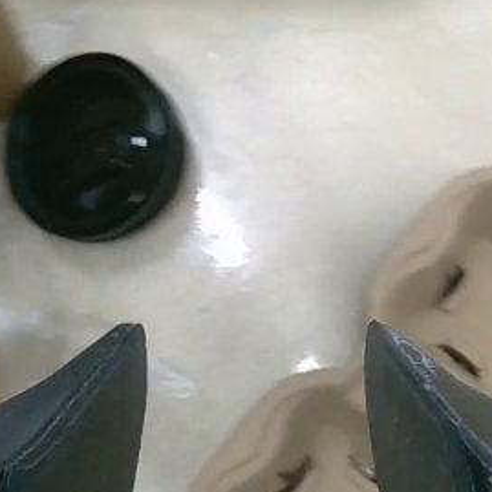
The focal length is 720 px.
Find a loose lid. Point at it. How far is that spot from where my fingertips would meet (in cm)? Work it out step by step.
Where the fingertips would meet: pixel (252, 339), depth ~ 14.9 cm
Loose lid: pixel (96, 143), depth ~ 35.4 cm
Ahead = object depth - fingertip depth = 35.4 - 14.9 = 20.5 cm
Right of the fingertips ~ -7.9 cm
Down from the fingertips ~ -7.2 cm
Distance = sqrt(ahead**2 + right**2 + down**2) = sqrt(20.5**2 + (-7.9)**2 + (-7.2)**2) = 23.1 cm
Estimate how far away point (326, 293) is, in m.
0.353
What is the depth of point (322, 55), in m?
0.382
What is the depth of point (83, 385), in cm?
10.7
